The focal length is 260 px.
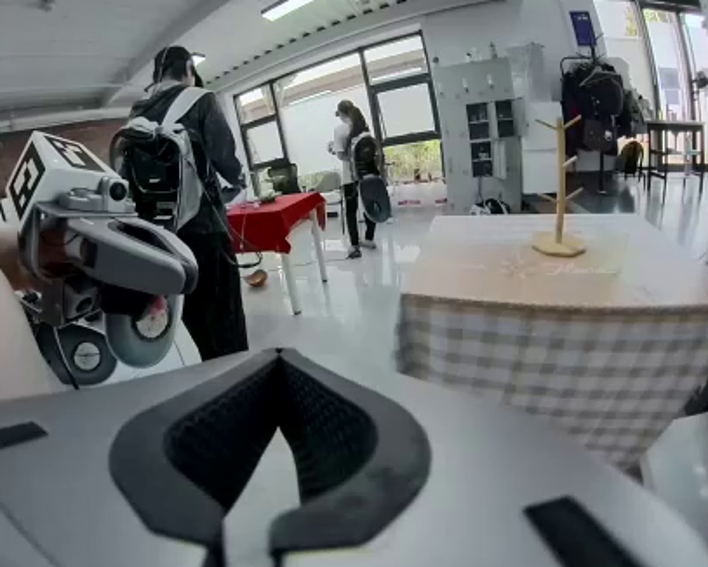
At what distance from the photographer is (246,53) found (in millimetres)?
2763

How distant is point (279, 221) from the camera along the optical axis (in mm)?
1554

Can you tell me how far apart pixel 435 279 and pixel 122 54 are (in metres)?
3.942

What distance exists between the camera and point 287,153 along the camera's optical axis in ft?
13.772

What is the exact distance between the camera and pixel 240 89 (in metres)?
3.616

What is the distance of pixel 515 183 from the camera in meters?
2.898

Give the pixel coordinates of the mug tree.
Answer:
(559,195)

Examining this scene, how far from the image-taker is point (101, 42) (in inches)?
45.95

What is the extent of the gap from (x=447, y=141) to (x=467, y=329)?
3.055 m

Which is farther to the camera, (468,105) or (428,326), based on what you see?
(468,105)

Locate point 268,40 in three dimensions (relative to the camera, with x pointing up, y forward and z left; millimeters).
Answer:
(3443, 2618, 1043)

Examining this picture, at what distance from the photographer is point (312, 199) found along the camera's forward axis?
192.3 centimetres

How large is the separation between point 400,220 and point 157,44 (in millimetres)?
3859

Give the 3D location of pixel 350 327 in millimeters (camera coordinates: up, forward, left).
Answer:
(-292, 1776, 19)

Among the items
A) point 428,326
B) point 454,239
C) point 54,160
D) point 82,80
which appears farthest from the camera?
point 82,80

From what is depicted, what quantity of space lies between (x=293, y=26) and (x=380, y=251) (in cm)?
321.3

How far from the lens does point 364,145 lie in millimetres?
2548

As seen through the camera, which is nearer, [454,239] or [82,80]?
[454,239]
